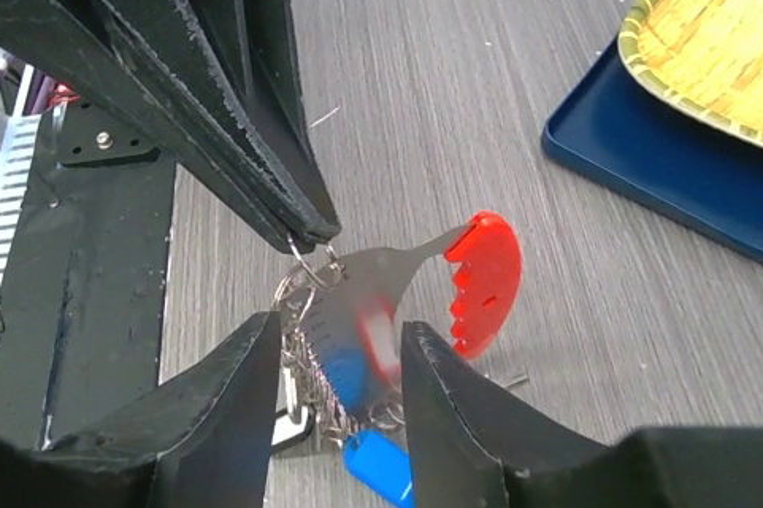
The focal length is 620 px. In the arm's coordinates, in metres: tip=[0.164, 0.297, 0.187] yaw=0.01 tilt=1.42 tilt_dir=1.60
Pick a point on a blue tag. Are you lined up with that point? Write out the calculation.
Blue tag: pixel (381, 470)
Where the gripper would land, going straight down: (370, 469)
Error right in the picture ≈ 0.004 m
Error up in the picture ≈ 0.000 m
Picture right, in the arm's axes = (cos(yaw), sin(yaw)) = (cos(0.01), sin(0.01)) = (1.000, 0.010)
Picture up, in the arm's axes = (-sin(yaw), cos(yaw)) = (-0.010, 1.000)
Move = error right · picture right + error up · picture up = 0.004 · (1.000, 0.010) + 0.000 · (-0.010, 1.000) = (0.004, 0.000) m
Target = tip + move = (0.164, 0.297) + (0.004, 0.000) = (0.168, 0.297) m
Distance to move = √(0.004² + 0.000²) = 0.004 m
Lined up (within 0.02 m)? 0.004 < 0.02, so yes
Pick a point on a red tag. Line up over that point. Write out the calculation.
Red tag: pixel (486, 284)
Where the gripper would land, going straight down: (370, 469)
Error right in the picture ≈ 0.045 m
Error up in the picture ≈ 0.044 m
Picture right, in the arm's axes = (cos(yaw), sin(yaw)) = (cos(0.01), sin(0.01)) = (1.000, 0.010)
Picture up, in the arm's axes = (-sin(yaw), cos(yaw)) = (-0.010, 1.000)
Move = error right · picture right + error up · picture up = 0.045 · (1.000, 0.010) + 0.044 · (-0.010, 1.000) = (0.045, 0.044) m
Target = tip + move = (0.164, 0.297) + (0.045, 0.044) = (0.209, 0.341) m
Distance to move = √(0.045² + 0.044²) = 0.063 m
Lined up before the move (within 0.02 m)? 0.063 ≥ 0.02, so no
